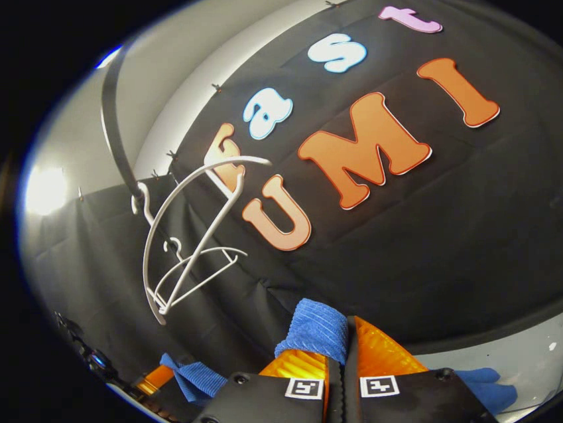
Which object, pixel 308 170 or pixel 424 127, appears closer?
pixel 424 127

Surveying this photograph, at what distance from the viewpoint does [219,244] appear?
3.727 ft

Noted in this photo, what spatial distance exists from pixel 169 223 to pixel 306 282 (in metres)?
0.888

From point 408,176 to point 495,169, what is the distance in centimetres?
31.3

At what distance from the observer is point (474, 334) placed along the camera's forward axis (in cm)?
60.4

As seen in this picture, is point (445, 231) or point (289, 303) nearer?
point (445, 231)

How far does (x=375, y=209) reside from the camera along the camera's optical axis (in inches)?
25.87

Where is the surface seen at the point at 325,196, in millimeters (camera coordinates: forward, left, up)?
(743, -154, 63)

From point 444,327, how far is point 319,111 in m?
1.256

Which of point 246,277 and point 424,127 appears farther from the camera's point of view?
point 246,277

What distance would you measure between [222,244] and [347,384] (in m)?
1.130

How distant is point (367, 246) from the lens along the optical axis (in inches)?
28.01

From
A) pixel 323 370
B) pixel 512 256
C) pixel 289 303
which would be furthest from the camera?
pixel 289 303

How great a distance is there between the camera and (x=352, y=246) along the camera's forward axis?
0.743 metres

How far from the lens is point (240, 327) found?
950 millimetres

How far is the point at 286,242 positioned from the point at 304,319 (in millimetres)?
778

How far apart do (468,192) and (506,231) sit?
23.4 centimetres

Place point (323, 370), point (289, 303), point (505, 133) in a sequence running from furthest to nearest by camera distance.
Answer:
point (289, 303)
point (505, 133)
point (323, 370)

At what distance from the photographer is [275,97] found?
2.561ft

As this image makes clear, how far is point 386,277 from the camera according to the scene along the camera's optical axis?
0.710 meters

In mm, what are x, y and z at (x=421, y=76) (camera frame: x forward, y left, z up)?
(449, -404, 533)

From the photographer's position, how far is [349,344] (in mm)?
90

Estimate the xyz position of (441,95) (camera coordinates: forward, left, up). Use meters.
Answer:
(0.438, -0.462, 0.446)
